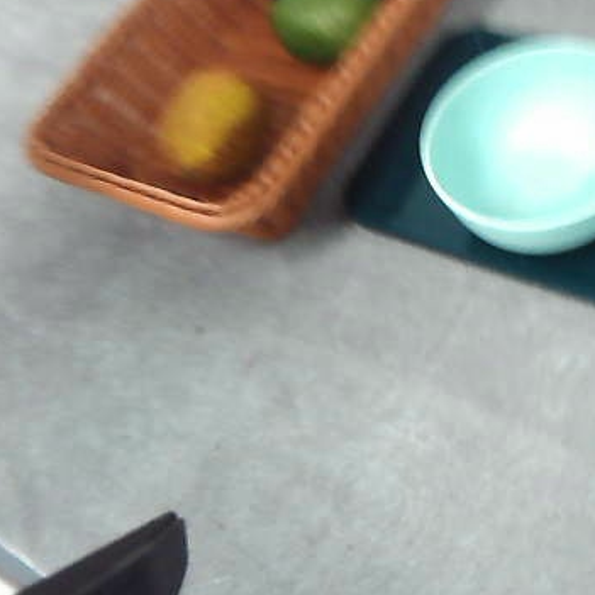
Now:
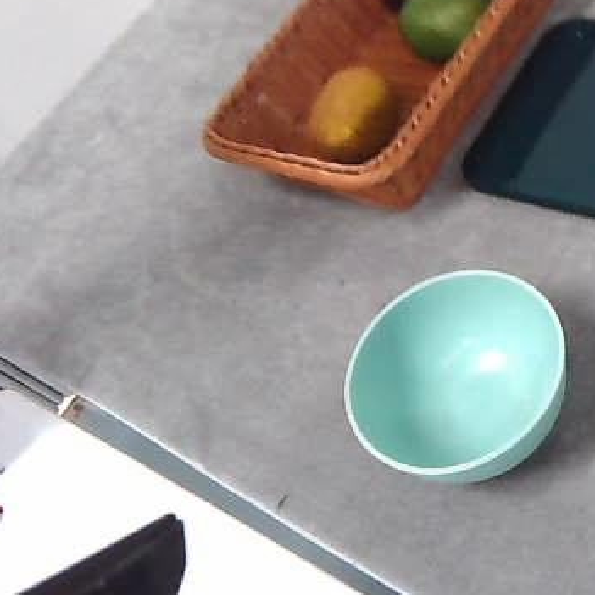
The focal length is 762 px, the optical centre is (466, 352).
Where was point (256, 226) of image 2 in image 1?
[97, 250]
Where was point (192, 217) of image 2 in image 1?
[17, 232]
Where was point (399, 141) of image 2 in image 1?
[268, 178]
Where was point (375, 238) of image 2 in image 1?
[242, 276]
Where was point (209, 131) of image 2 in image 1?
[35, 140]
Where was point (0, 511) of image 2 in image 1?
out of view
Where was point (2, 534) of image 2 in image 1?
out of view
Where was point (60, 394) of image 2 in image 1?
out of view
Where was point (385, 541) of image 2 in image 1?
out of view
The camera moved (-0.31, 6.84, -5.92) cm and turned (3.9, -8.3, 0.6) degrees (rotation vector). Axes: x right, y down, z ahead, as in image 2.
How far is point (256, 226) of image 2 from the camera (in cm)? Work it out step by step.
Match in image 1: (97, 250)
Lens distortion: small
Corrected for the turn = (97, 250) rotated by (-3.9, 8.3, -0.6) degrees = (226, 310)
Disparity in y = 310 − 226 = 84 px
Pixels from centre = 310 − 352 = -42 px
Depth = (focal length × move down − pixels from centre × move ahead) / disparity = (762 × 6.84 − (-42) × (-5.92)) / 84 = (5212.08 − 248.64) / 84 = 4963.44 / 84 = 59.1 cm
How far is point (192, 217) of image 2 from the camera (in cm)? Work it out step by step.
Match in image 1: (17, 232)
Lens distortion: small
Corrected for the turn = (17, 232) rotated by (-3.9, 8.3, -0.6) degrees = (157, 295)
Disparity in y = 295 − 217 = 78 px
Pixels from centre = 295 − 352 = -57 px
Depth = (focal length × move down − pixels from centre × move ahead) / disparity = (762 × 6.84 − (-57) × (-5.92)) / 78 = (5212.08 − 337.44) / 78 = 4874.64 / 78 = 62.5 cm
